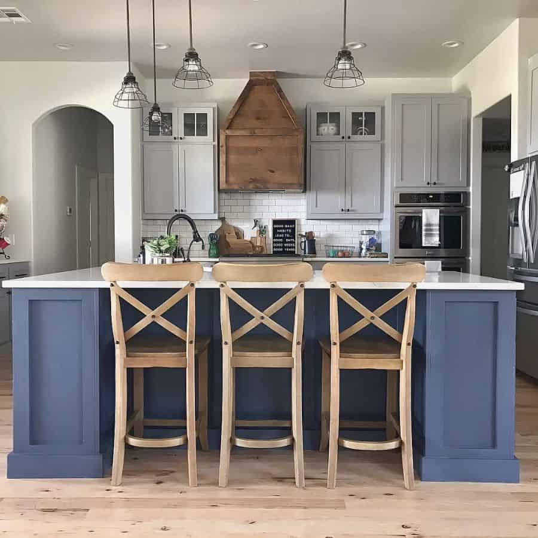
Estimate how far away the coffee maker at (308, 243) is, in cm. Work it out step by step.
Edge pixels: (307, 231), (307, 256)
Actual size ≈ 27.1 cm
Size in the image = 256 − 231 = 25 px
Focal length ≈ 570 px
Depth = focal length × actual size / size in the image = 570 × 27.1 / 25 = 617.9 cm
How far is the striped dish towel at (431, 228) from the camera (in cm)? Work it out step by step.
Edge pixels: (431, 208), (431, 247)
Actual size ≈ 40.0 cm
Size in the image = 247 − 208 = 39 px
Depth = focal length × actual size / size in the image = 570 × 40.0 / 39 = 584.6 cm
